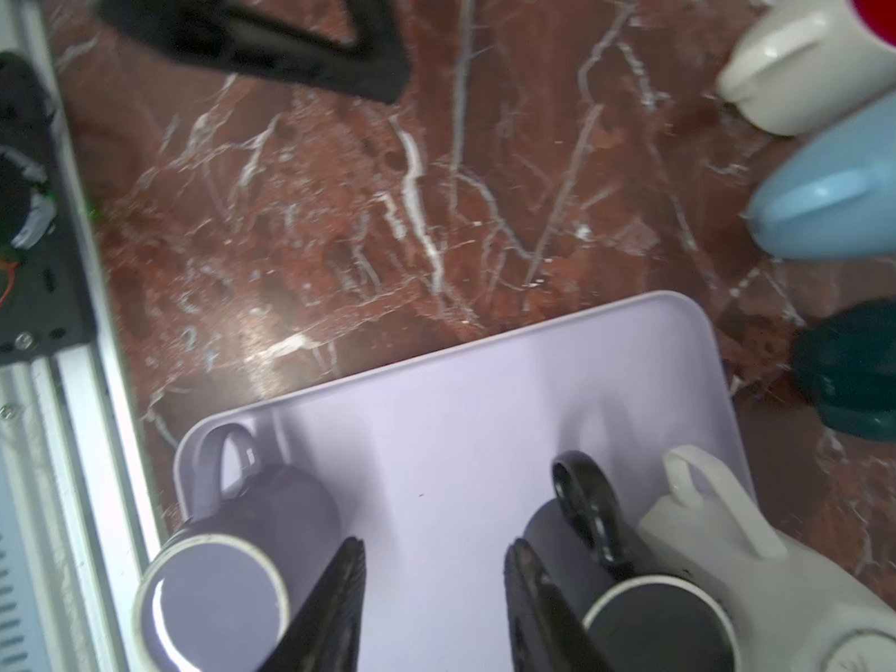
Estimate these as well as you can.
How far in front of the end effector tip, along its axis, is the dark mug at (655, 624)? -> Approx. 38 mm.
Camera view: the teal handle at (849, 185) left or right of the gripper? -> Right, that's it.
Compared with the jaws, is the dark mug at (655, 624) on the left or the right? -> Right, I think.
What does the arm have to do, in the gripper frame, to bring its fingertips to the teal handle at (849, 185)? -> Move 212 mm to the right, 66 mm up and 137 mm forward.
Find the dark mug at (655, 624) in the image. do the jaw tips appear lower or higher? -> The jaw tips are higher in the image.
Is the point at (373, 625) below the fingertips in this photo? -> Yes.
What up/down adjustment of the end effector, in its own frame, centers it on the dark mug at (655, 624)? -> For the arm to point straight at the dark mug at (655, 624), its up/down shift in the gripper frame is 102 mm down.
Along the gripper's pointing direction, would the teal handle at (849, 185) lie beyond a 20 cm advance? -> no
